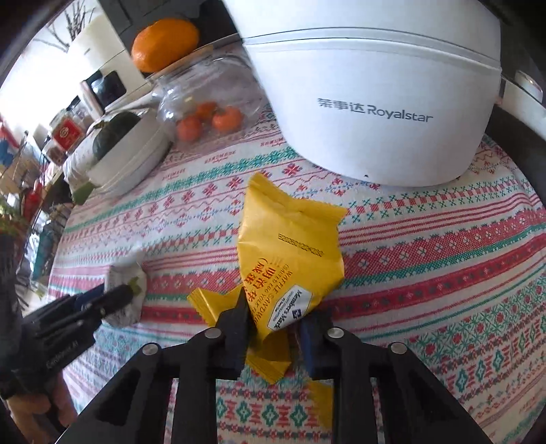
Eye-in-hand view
is the surface at [397, 339] behind the white cooker at [375, 85] depth-wise
Write 1 for yes and 0 for no.
1
For this image, determine the depth of the yellow wrapper at [290, 246]. [m] A rough figure will do.
0.09 metres.
Along the viewing direction, how far away is the surface at [320, 87] in m? A rough figure will do.
0.09 metres.
Which has the lower depth value, the surface at [142, 174] or the surface at [313, 250]?
The surface at [313, 250].
What distance separates the white cooker at [375, 85] from the yellow wrapper at [290, 246] in m? A rough figure will do.
0.09 metres.
Find the distance between the surface at [102, 231] and the camera. [m] A rough figure will do.
0.24 metres.
